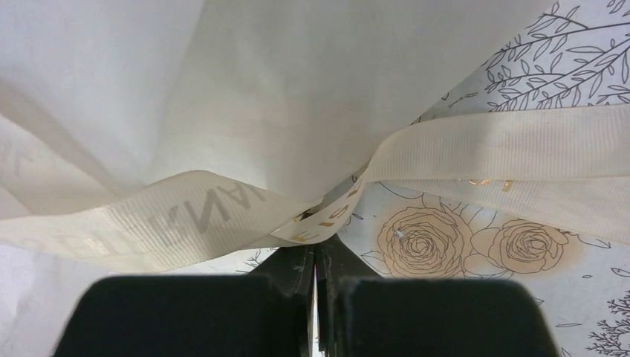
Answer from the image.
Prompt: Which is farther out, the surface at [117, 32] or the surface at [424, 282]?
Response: surface at [117, 32]

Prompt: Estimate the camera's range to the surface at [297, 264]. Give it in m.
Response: 0.09

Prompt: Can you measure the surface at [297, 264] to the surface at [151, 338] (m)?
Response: 0.06

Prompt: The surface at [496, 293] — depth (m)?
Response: 0.03

